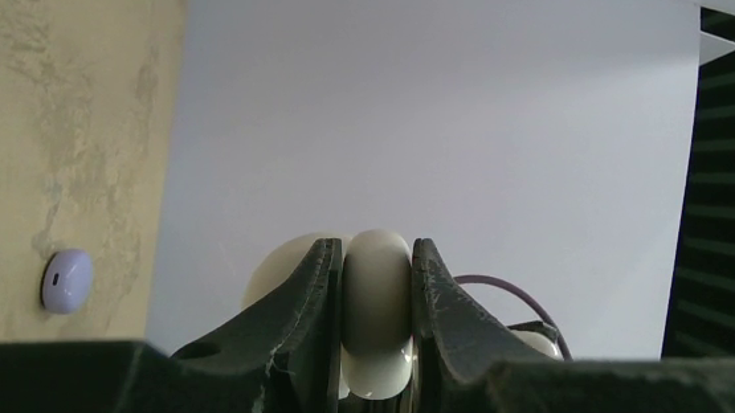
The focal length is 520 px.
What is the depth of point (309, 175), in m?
0.796
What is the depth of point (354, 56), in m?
0.827
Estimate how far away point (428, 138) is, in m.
0.849
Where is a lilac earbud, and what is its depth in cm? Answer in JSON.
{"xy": [69, 275], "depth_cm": 38.2}
